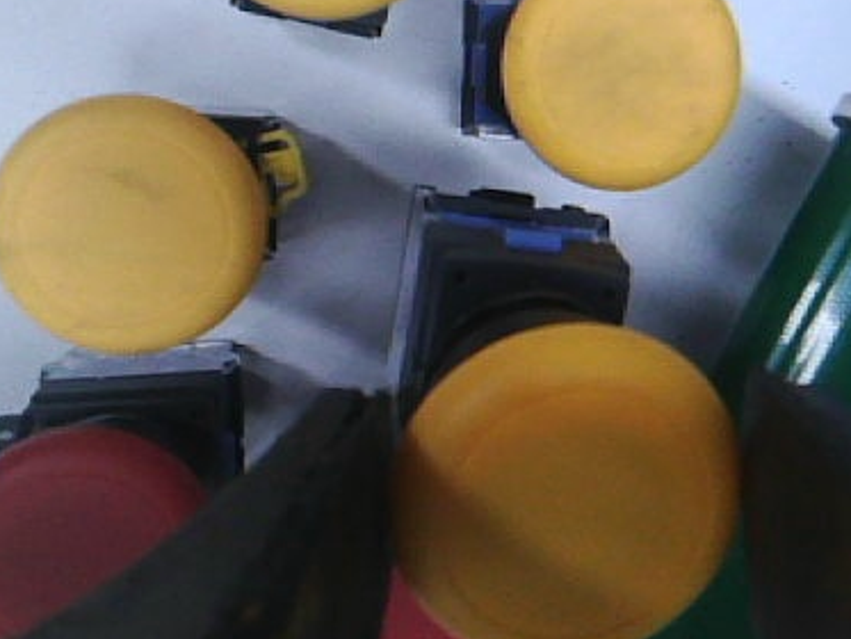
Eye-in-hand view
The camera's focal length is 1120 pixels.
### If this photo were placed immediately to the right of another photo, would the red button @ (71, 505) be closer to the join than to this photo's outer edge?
Yes.

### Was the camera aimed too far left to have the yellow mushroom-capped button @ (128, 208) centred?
No.

